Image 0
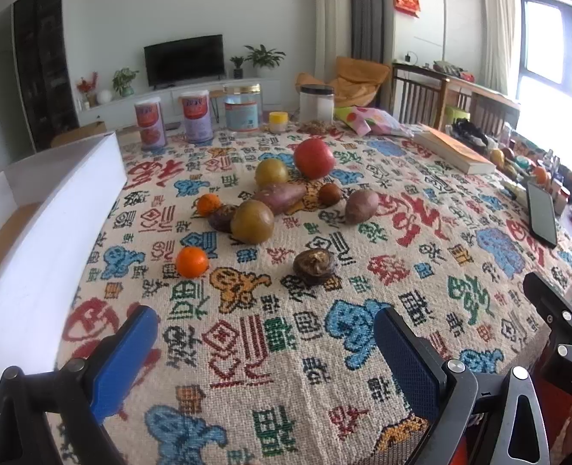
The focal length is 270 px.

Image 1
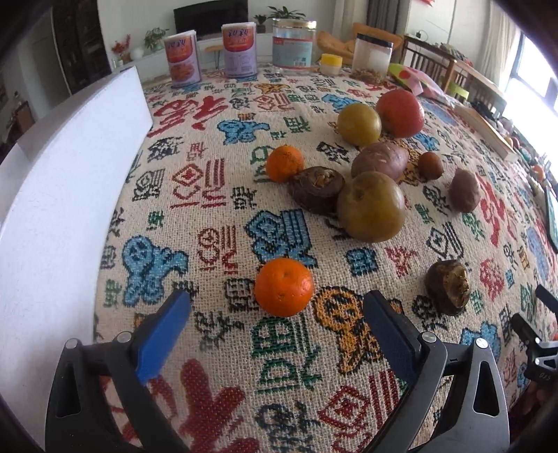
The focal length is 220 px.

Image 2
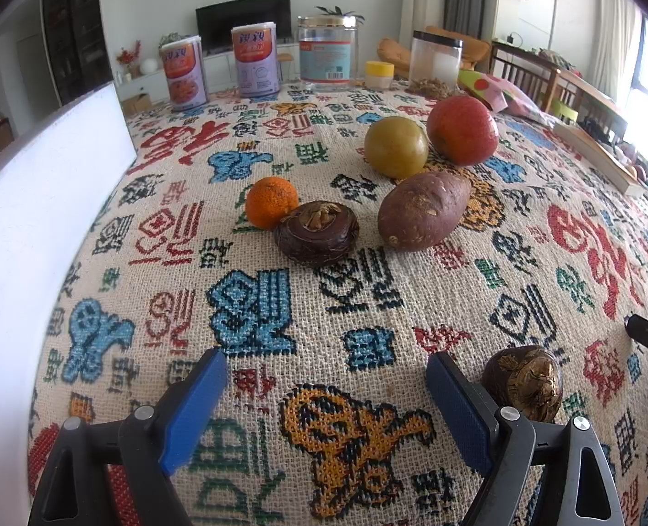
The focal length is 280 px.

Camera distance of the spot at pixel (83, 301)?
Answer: 133 mm
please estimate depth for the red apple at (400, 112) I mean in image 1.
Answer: 195 mm
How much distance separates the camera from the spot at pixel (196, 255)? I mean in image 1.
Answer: 143 mm
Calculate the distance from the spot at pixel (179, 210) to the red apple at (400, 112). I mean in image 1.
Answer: 259 mm
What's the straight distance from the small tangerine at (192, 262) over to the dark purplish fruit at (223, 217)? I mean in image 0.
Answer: 79 mm
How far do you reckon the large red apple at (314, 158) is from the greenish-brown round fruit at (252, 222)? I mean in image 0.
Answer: 172 mm
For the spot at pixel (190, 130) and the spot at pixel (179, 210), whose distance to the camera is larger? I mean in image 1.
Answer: the spot at pixel (190, 130)
